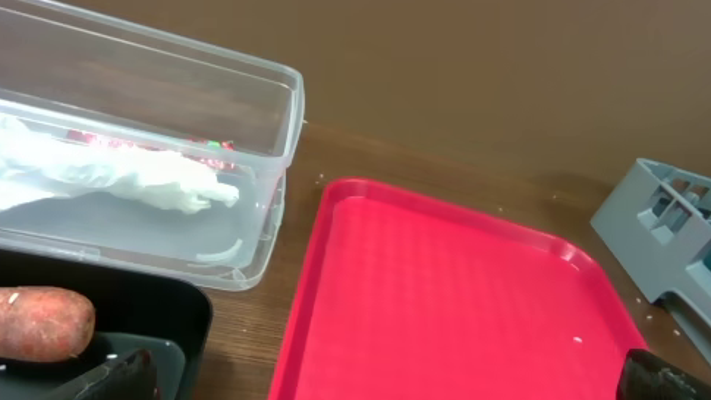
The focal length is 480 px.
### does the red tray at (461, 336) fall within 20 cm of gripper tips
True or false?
false

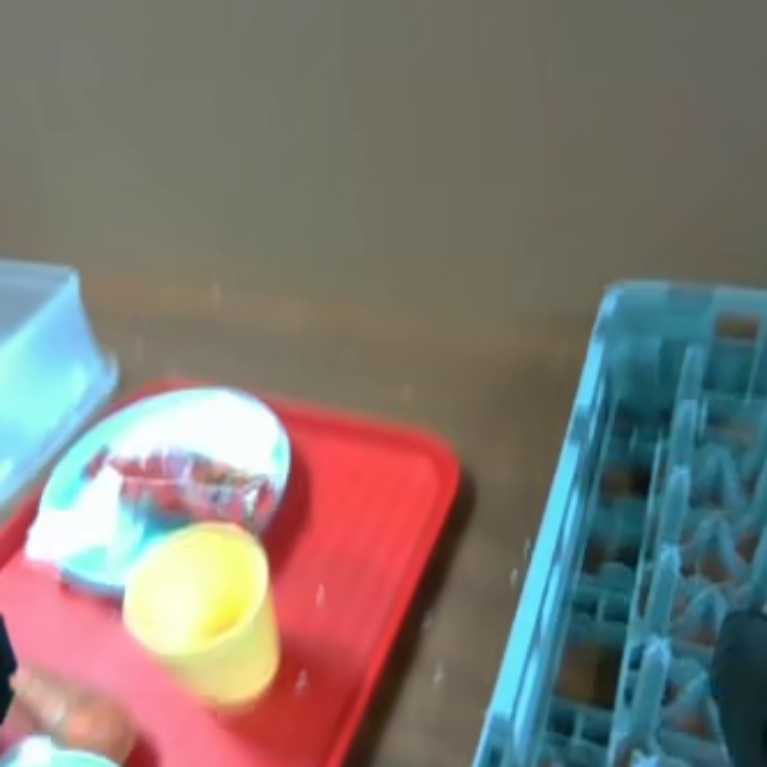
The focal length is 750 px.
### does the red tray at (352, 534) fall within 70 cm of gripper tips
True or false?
true

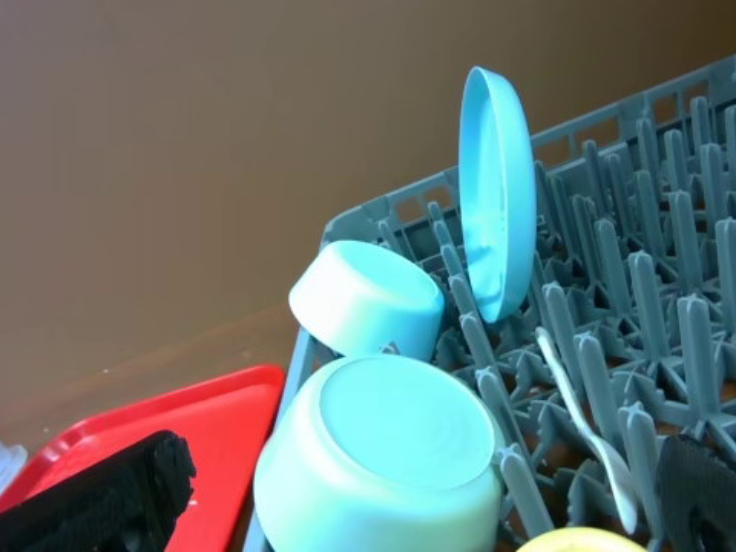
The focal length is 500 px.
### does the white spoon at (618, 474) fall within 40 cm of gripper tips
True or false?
true

